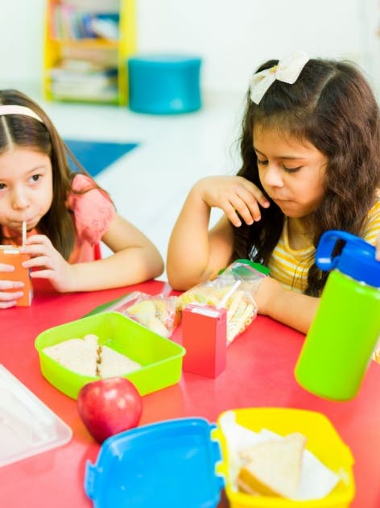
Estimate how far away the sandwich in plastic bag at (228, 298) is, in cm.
136.9
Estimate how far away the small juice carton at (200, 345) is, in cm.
118.8
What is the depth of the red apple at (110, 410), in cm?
103.1
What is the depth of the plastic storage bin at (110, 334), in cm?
124.8
